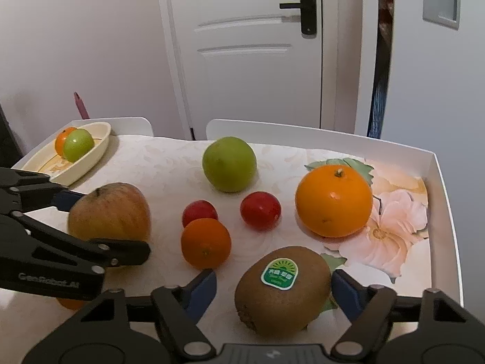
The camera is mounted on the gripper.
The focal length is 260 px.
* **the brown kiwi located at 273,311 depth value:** 12.6 cm.
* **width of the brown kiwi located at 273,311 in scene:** 5.6 cm.
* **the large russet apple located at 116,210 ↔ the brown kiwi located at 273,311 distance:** 12.4 cm.
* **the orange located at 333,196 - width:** 5.8 cm.
